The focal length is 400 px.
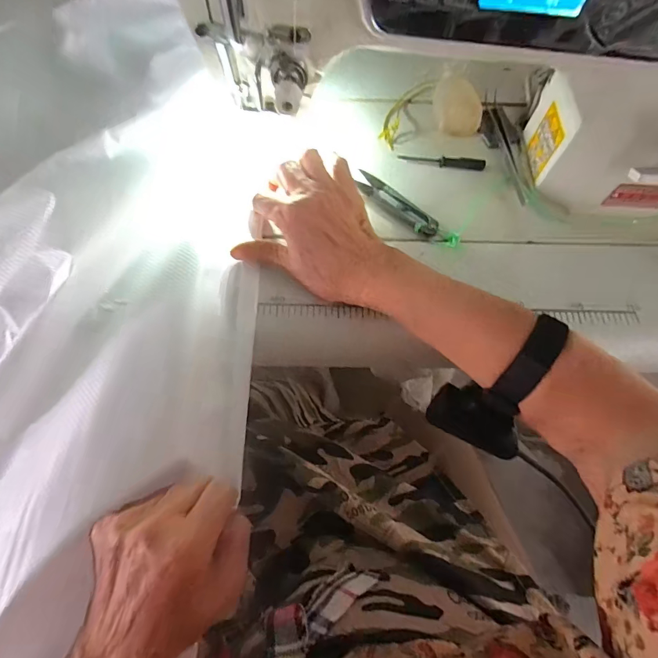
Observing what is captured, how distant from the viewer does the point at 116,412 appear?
25.9 centimetres

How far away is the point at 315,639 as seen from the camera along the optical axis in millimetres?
295

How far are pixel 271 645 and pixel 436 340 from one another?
25.1 centimetres

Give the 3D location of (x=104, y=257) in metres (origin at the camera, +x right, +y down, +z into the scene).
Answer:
(-0.169, -0.054, 0.303)

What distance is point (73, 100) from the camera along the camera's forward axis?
385 millimetres

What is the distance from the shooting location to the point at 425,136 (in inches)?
15.88

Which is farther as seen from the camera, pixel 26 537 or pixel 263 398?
pixel 263 398

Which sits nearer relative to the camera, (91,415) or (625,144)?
(91,415)

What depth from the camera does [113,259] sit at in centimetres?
31.3

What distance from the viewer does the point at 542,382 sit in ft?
0.862

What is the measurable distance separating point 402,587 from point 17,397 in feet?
1.089

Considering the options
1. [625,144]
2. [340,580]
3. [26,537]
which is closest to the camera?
[26,537]

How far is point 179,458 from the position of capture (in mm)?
260

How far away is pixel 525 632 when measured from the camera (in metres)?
0.253

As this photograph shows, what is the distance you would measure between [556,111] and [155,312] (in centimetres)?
36.6

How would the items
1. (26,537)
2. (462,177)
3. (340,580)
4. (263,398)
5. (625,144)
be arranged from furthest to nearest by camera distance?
(263,398), (462,177), (340,580), (625,144), (26,537)

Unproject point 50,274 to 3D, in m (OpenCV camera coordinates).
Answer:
(-0.193, -0.038, 0.280)

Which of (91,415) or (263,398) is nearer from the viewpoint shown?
(91,415)

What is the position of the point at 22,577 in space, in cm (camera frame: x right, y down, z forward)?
(-16.6, 13.5, 21.8)

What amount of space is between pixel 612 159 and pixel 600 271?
0.089 metres

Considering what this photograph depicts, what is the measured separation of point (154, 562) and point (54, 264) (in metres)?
0.204

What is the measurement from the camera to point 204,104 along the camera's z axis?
1.177 feet

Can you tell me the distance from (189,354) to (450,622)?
0.932 ft
